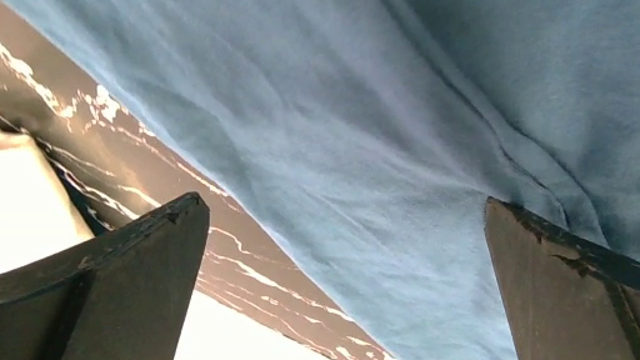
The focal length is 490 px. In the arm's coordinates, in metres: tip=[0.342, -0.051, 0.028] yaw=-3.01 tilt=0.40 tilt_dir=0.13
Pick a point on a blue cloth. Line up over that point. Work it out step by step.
Blue cloth: pixel (383, 33)
Where the gripper would land: (359, 180)
Error right in the picture ~ 0.002 m
Error up in the picture ~ 0.055 m
Picture right, in the arm's axes = (cos(yaw), sin(yaw)) = (cos(-3.01), sin(-3.01)) = (-0.991, -0.131)
Picture up, in the arm's axes = (-sin(yaw), cos(yaw)) = (0.131, -0.991)
Move = error right * picture right + error up * picture up = 0.002 * (-0.991, -0.131) + 0.055 * (0.131, -0.991) = (0.005, -0.055) m
Goal = tip + move = (0.342, -0.051) + (0.005, -0.055) = (0.347, -0.106) m
Distance to move = sqrt(0.005**2 + (-0.055)**2) = 0.055 m
Already lined up (within 0.02 m)? 0.055 >= 0.02, so no
